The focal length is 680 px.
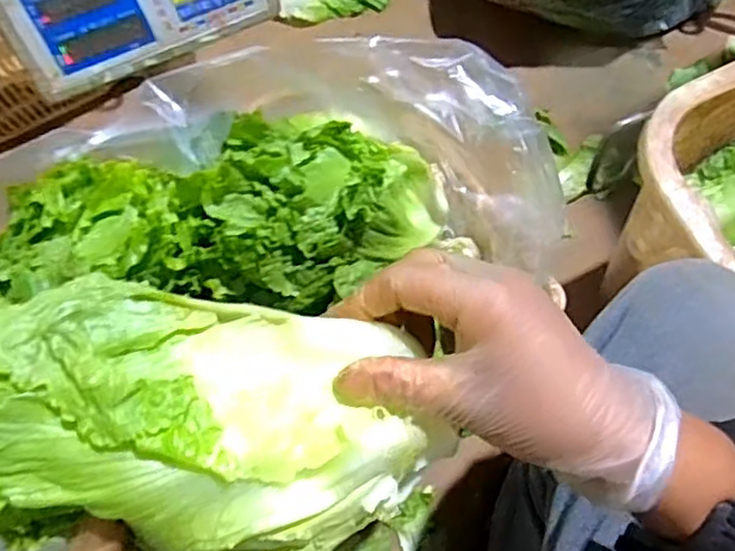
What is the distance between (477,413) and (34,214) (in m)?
0.390

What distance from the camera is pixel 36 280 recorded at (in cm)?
50.3

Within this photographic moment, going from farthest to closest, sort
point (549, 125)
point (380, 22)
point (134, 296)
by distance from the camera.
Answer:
point (380, 22) → point (549, 125) → point (134, 296)

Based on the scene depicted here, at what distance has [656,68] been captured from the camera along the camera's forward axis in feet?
3.181

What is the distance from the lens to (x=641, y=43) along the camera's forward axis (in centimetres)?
97.6

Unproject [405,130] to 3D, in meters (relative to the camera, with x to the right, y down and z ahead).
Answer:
(0.039, -0.138, 0.634)

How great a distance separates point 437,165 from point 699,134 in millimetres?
253

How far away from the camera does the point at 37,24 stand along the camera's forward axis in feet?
2.072

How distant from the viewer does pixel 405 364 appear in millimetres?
280

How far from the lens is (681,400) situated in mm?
420

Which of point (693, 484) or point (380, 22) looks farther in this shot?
point (380, 22)

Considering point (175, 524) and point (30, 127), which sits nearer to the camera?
point (175, 524)

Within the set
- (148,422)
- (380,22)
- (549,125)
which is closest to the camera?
(148,422)

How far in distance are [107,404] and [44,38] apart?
1.648 ft

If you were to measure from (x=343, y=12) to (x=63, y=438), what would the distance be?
917mm

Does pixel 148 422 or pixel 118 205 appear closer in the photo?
pixel 148 422

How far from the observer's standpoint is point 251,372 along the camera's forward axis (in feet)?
0.902

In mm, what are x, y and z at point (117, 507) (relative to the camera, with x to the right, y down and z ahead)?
(-88, 83, 260)

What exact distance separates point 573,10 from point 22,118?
0.779 m

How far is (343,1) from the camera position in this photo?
1.037m

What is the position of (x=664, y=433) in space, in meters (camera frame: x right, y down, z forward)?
(0.122, 0.064, 0.267)

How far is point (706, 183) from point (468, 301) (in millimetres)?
488

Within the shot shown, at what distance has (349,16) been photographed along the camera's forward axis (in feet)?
3.445
